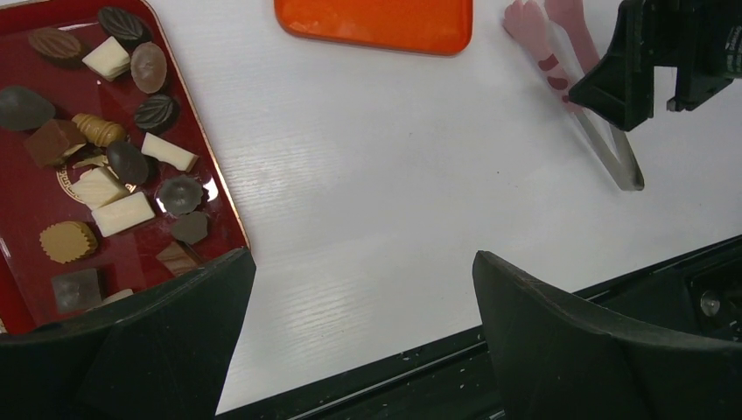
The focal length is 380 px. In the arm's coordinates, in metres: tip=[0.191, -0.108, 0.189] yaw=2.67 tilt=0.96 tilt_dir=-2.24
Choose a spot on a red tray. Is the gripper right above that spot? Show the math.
Red tray: pixel (39, 205)
Going straight down, the gripper lands at: (316, 242)
Error right in the image ≈ -0.201 m
Error up in the image ≈ 0.027 m
Image right, in the arm's axes = (cos(yaw), sin(yaw)) = (cos(2.67), sin(2.67)) = (-0.891, 0.454)
Image up, in the arm's axes = (-sin(yaw), cos(yaw)) = (-0.454, -0.891)
Move = error right × image right + error up × image up = -0.201 × (-0.891, 0.454) + 0.027 × (-0.454, -0.891) = (0.167, -0.115) m
Target = tip + move = (0.191, -0.108) + (0.167, -0.115) = (0.358, -0.223) m
Length of the move = √(0.167² + (-0.115)²) = 0.203 m
Lined up (within 0.02 m)? 0.203 ≥ 0.02, so no
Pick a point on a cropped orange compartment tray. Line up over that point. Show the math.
Cropped orange compartment tray: pixel (410, 25)
Going straight down, the gripper lands at: (316, 242)
Error right in the image ≈ 0.085 m
Error up in the image ≈ 0.204 m
Image right, in the arm's axes = (cos(yaw), sin(yaw)) = (cos(2.67), sin(2.67)) = (-0.891, 0.454)
Image up, in the arm's axes = (-sin(yaw), cos(yaw)) = (-0.454, -0.891)
Move = error right × image right + error up × image up = 0.085 × (-0.891, 0.454) + 0.204 × (-0.454, -0.891) = (-0.168, -0.143) m
Target = tip + move = (0.191, -0.108) + (-0.168, -0.143) = (0.023, -0.251) m
Length of the move = √((-0.168)² + (-0.143)²) = 0.221 m
Lined up already (within 0.02 m)? 0.221 ≥ 0.02, so no
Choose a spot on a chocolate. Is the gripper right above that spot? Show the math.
Chocolate: pixel (26, 109)
Going straight down, the gripper lands at: (316, 242)
Error right in the image ≈ -0.202 m
Error up in the image ≈ 0.091 m
Image right, in the arm's axes = (cos(yaw), sin(yaw)) = (cos(2.67), sin(2.67)) = (-0.891, 0.454)
Image up, in the arm's axes = (-sin(yaw), cos(yaw)) = (-0.454, -0.891)
Move = error right × image right + error up × image up = -0.202 × (-0.891, 0.454) + 0.091 × (-0.454, -0.891) = (0.139, -0.173) m
Target = tip + move = (0.191, -0.108) + (0.139, -0.173) = (0.330, -0.281) m
Length of the move = √(0.139² + (-0.173)²) = 0.222 m
Lined up (within 0.02 m)? 0.222 ≥ 0.02, so no
